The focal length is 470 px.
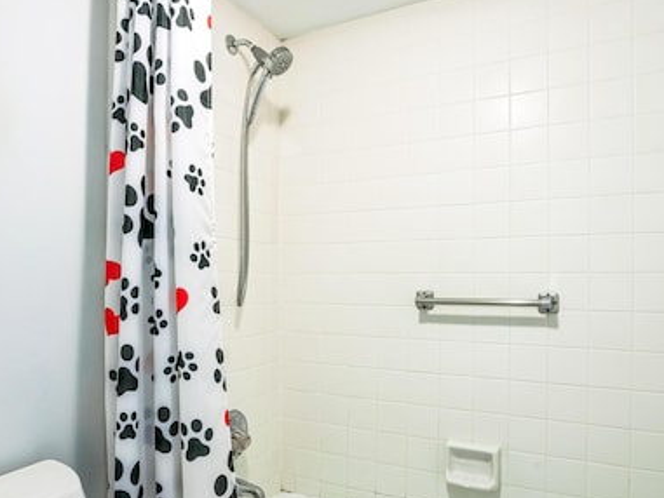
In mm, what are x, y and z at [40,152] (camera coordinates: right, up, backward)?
(-659, 216, -1064)

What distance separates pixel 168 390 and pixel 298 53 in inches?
57.5

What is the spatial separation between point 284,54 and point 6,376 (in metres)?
1.30

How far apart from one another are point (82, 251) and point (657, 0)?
1.71 metres

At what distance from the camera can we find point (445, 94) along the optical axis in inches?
66.1

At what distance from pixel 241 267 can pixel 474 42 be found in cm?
109

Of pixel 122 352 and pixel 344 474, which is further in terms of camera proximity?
pixel 344 474

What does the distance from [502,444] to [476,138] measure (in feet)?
3.32

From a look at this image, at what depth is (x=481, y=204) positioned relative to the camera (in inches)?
63.0

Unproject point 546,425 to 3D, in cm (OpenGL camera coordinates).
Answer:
(67, -56, -147)

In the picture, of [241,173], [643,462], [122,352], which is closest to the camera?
[122,352]

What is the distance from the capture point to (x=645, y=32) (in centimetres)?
144

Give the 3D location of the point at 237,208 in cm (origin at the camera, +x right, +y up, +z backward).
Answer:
(-34, 14, -171)

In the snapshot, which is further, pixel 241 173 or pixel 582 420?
pixel 241 173

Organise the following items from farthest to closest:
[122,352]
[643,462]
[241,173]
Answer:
[241,173] → [643,462] → [122,352]

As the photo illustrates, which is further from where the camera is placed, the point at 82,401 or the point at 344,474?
the point at 344,474

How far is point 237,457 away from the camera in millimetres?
1634

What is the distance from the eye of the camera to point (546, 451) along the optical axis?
147 cm

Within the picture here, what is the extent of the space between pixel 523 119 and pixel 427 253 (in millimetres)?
520

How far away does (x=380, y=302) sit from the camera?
173cm

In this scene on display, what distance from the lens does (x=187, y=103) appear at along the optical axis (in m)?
1.08

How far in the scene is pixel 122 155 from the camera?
1.11m

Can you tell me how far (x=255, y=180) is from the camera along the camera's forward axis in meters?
1.80
